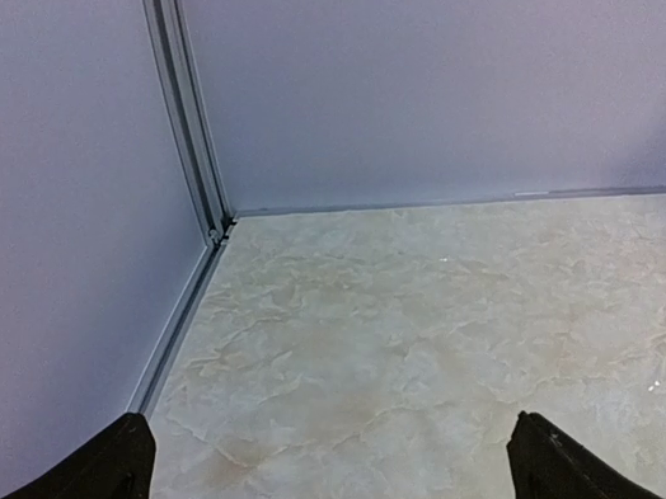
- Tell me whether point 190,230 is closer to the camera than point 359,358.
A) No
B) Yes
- A)
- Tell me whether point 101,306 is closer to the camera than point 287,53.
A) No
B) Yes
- B)
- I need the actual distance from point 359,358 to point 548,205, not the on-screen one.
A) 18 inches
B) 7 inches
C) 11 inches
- C)
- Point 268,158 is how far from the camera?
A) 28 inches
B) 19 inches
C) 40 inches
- B)
